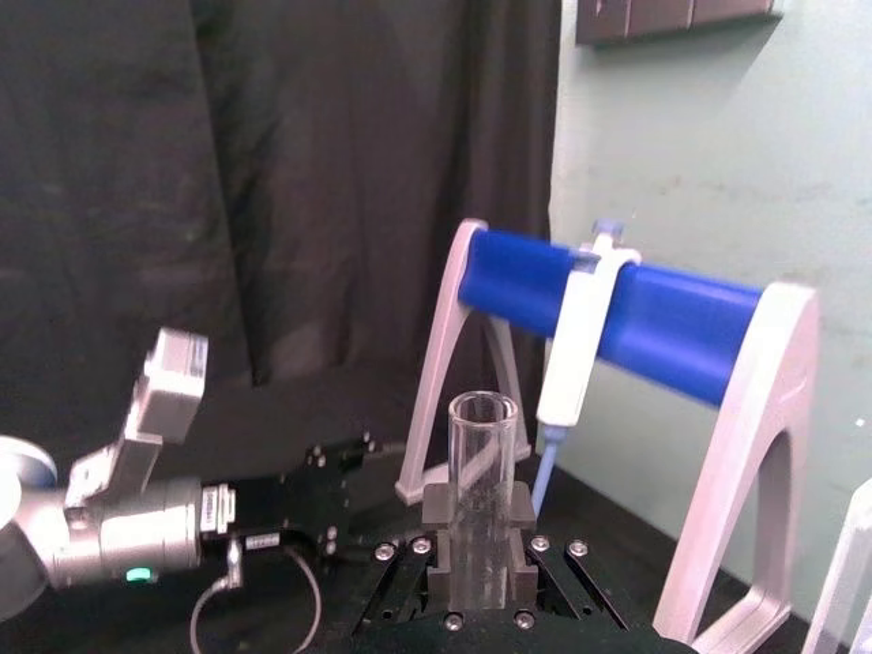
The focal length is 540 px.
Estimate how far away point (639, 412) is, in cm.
86.9
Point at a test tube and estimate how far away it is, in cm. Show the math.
Pixel: (483, 416)
Opposite edges: (450, 500), (510, 501)
Size in the image = √((510 − 450)² + (501 − 500)²) = 60 px
Actual size ≈ 1.6 cm
Depth = focal length × actual size ÷ size in the image = 540 × 1.6 ÷ 60 = 14.4 cm
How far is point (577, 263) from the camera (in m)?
0.352
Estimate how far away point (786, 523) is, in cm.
35.9
